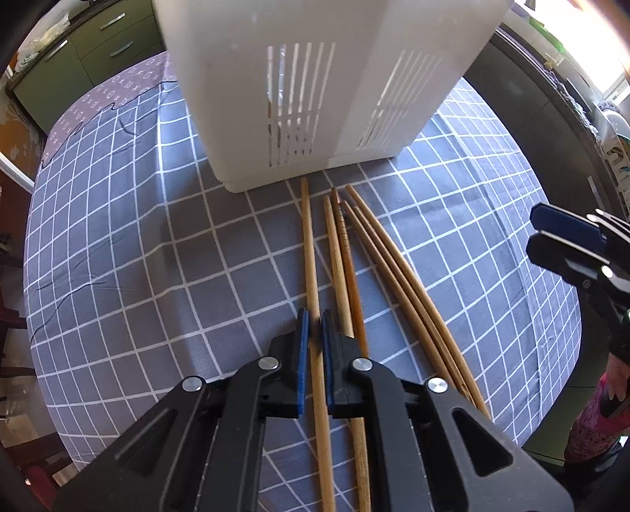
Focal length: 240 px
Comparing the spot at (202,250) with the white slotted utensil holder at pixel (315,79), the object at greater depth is the spot at (202,250).
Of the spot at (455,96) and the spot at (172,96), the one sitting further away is the spot at (455,96).
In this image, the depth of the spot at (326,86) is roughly 0.079 m.
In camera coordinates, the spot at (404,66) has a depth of 0.074 m.
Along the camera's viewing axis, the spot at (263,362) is 0.080 m out.
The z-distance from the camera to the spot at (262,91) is 0.072 m.
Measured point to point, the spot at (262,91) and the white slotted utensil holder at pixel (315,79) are 0.021 m apart.
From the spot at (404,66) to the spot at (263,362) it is 0.132 m.
